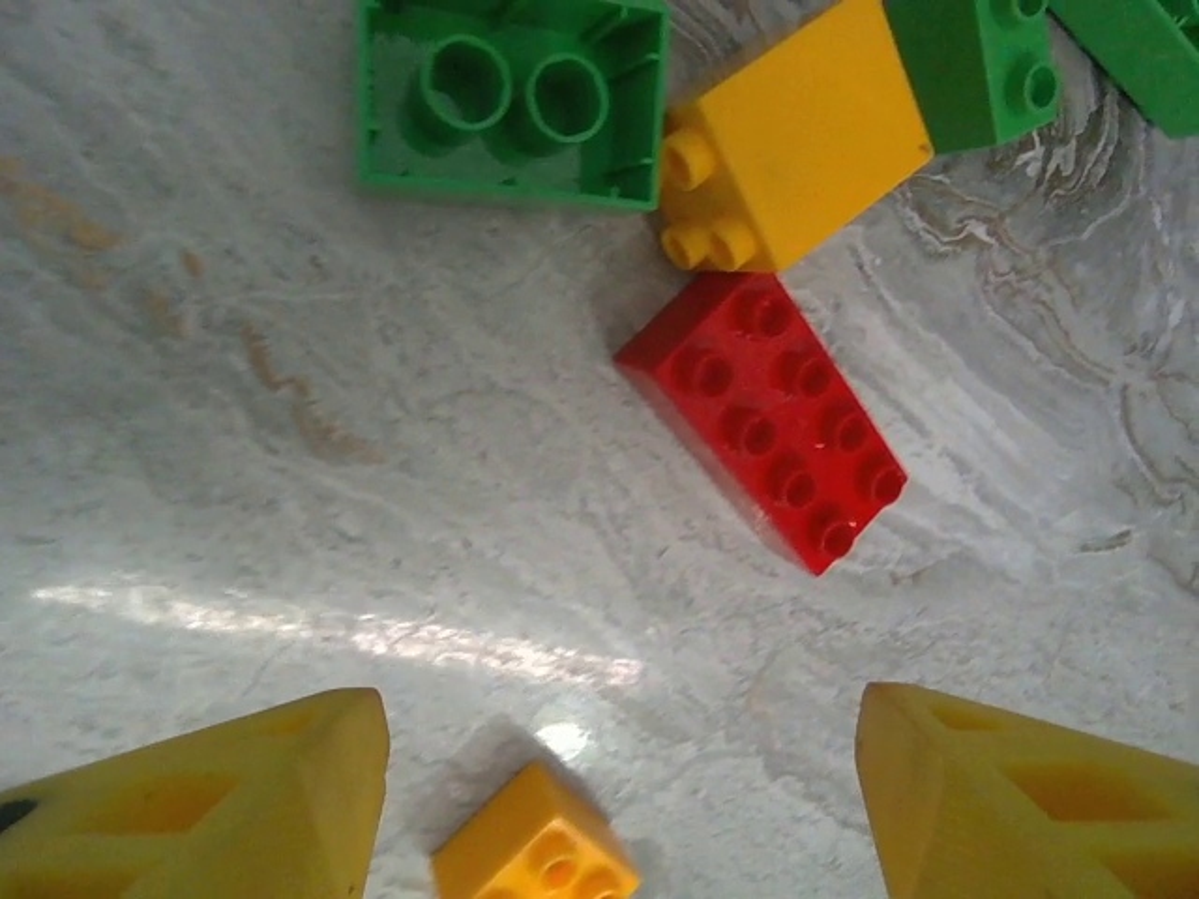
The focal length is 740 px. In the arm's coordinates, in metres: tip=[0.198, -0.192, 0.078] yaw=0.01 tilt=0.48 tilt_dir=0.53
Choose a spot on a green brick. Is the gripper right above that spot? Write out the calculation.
Green brick: at (510, 102)
Going straight down, the gripper lands at: (489, 559)
Offset right in the image ≈ 0.002 m
Offset up in the image ≈ 0.084 m
Image right, in the arm's axes = (cos(yaw), sin(yaw)) = (cos(0.01), sin(0.01)) = (1.000, 0.010)
Image up, in the arm's axes = (-sin(yaw), cos(yaw)) = (-0.010, 1.000)
Move = offset right * image right + offset up * image up = 0.002 * (1.000, 0.010) + 0.084 * (-0.010, 1.000) = (0.001, 0.084) m
New position = tip + move = (0.198, -0.192) + (0.001, 0.084) = (0.199, -0.108) m
Length of the move = sqrt(0.001^2 + 0.084^2) = 0.084 m
Lined up (within 0.02 m)? 0.084 >= 0.02, so no
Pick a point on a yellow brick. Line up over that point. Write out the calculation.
Yellow brick: at (810, 132)
Going straight down, the gripper lands at: (489, 559)
Offset right in the image ≈ 0.048 m
Offset up in the image ≈ 0.080 m
Image right, in the arm's axes = (cos(yaw), sin(yaw)) = (cos(0.01), sin(0.01)) = (1.000, 0.010)
Image up, in the arm's axes = (-sin(yaw), cos(yaw)) = (-0.010, 1.000)
Move = offset right * image right + offset up * image up = 0.048 * (1.000, 0.010) + 0.080 * (-0.010, 1.000) = (0.047, 0.080) m
New position = tip + move = (0.198, -0.192) + (0.047, 0.080) = (0.245, -0.112) m
Length of the move = sqrt(0.047^2 + 0.080^2) = 0.093 m
Already lined up (within 0.02 m)? 0.093 >= 0.02, so no
